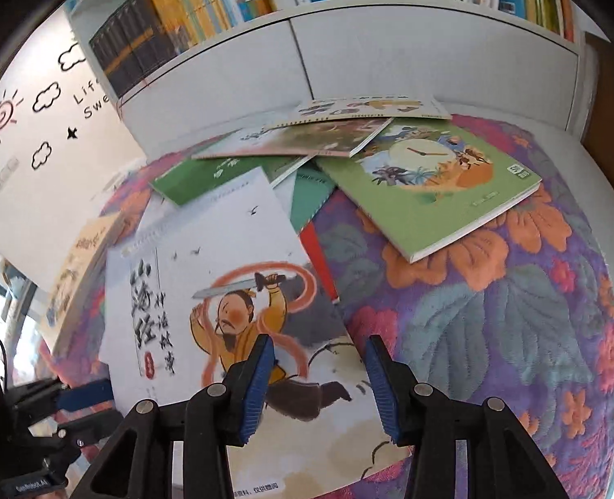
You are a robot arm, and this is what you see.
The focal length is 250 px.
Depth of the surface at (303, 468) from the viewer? ~8.8 cm.
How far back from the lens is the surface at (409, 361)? ~11.4 cm.
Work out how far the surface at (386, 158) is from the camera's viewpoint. ~20.3 cm.
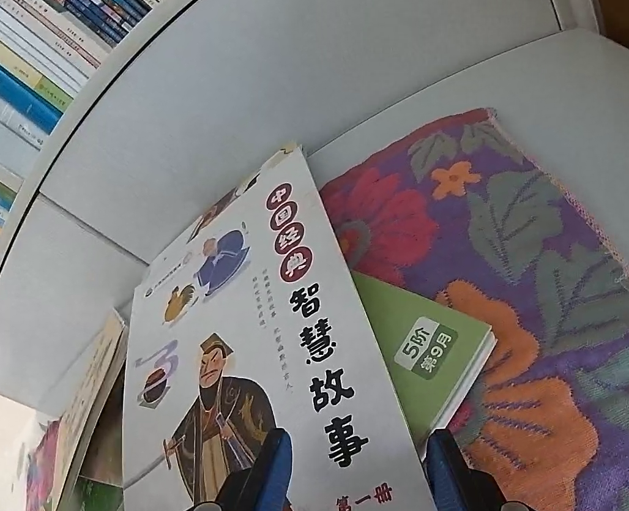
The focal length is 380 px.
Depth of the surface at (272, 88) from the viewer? ~28.8 cm.
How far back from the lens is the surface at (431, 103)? ~26.3 cm.
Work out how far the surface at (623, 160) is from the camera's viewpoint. ~14.2 cm.
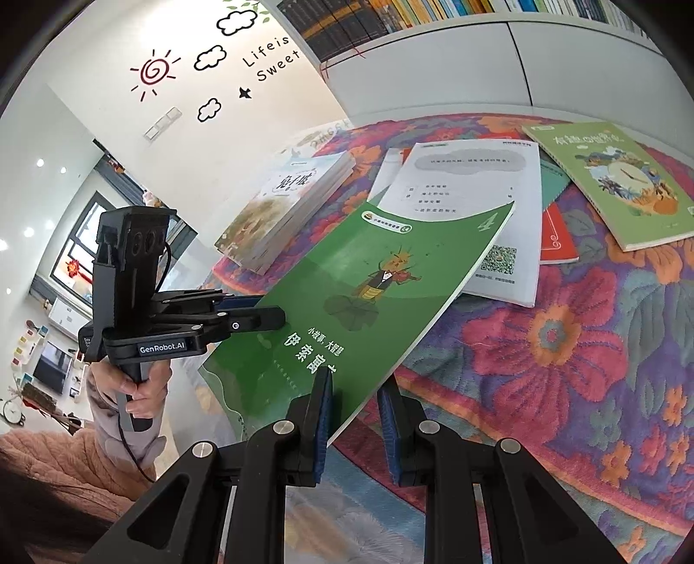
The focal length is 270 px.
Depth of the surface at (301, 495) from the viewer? ~16.8 cm.
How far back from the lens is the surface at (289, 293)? ~21.2 cm.
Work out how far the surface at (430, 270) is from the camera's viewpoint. ~14.8 cm.
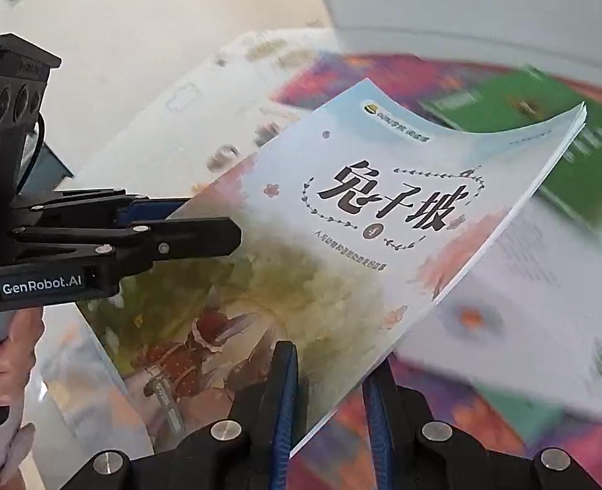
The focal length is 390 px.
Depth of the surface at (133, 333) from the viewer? ~18.2 cm.
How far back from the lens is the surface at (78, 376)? ~34.3 cm.
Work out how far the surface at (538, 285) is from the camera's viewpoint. ~21.6 cm.
